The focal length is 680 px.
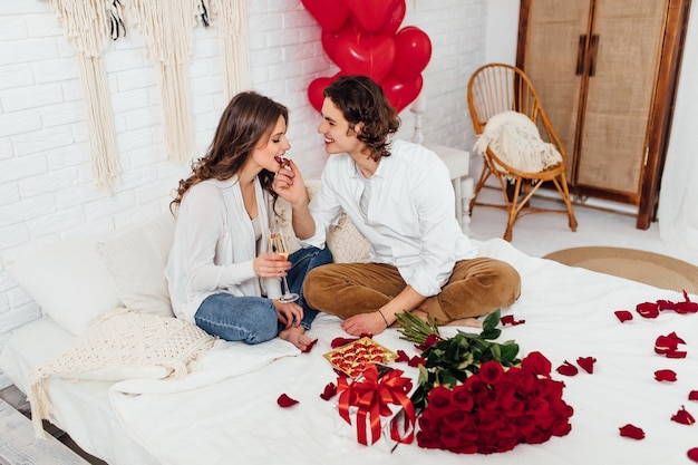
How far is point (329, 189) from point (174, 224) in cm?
55

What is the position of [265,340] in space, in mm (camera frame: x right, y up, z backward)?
(-253, -330, -2080)

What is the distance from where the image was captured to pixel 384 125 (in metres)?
2.15

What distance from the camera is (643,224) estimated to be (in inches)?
152

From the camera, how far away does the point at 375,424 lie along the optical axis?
5.27ft

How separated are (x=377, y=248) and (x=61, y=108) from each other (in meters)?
1.18

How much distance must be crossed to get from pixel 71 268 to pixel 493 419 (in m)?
1.44

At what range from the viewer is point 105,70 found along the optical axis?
239 cm

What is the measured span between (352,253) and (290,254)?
0.23m

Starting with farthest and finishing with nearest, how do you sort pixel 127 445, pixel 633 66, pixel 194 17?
pixel 633 66 → pixel 194 17 → pixel 127 445

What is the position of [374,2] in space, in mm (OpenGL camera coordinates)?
(99, 911, -2707)

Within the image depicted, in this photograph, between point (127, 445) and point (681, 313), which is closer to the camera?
point (127, 445)

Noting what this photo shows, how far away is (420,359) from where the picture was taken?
1.95 meters

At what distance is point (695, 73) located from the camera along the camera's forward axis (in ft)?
11.7

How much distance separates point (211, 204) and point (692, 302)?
1.58 m

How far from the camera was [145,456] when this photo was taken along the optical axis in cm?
174

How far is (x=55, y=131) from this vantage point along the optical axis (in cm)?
230

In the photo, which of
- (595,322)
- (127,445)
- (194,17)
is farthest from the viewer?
(194,17)

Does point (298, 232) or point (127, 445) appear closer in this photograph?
point (127, 445)

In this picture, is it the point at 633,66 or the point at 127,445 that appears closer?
the point at 127,445

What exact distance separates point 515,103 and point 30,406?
10.3ft

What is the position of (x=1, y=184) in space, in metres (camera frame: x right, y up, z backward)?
(-1.12, 0.15, -2.20)

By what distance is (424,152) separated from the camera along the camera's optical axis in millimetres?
2256
